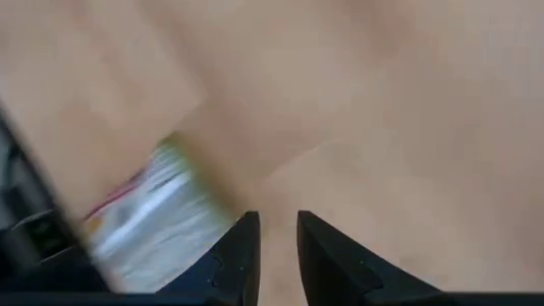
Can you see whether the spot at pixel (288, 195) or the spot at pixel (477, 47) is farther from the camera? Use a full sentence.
Of the spot at pixel (288, 195) and the spot at pixel (477, 47), the more distant from the viewpoint is the spot at pixel (288, 195).
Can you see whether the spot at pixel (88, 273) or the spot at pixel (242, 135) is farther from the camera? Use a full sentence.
Of the spot at pixel (88, 273) and the spot at pixel (242, 135), the more distant from the viewpoint is the spot at pixel (88, 273).
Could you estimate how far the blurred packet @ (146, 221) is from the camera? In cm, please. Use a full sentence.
The blurred packet @ (146, 221) sits 23.3 cm from the camera.
